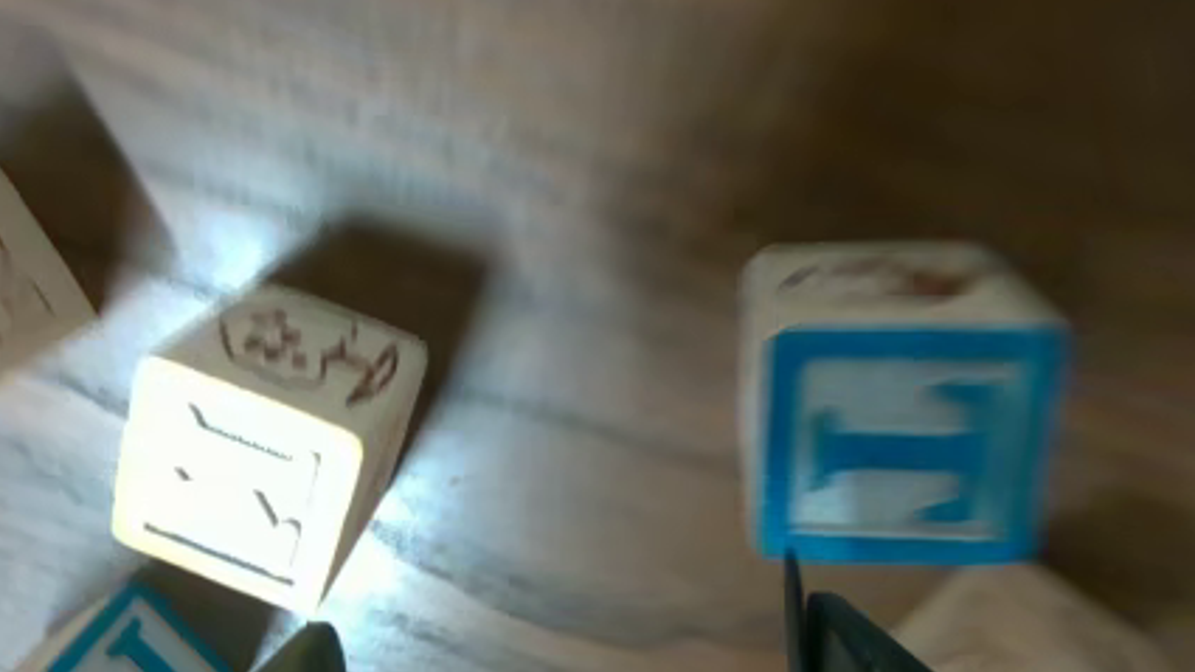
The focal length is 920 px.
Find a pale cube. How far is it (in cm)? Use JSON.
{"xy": [276, 454], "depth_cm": 11.5}
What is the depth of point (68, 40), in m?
0.129
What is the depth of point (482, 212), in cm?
13.0
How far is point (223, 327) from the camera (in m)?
0.123
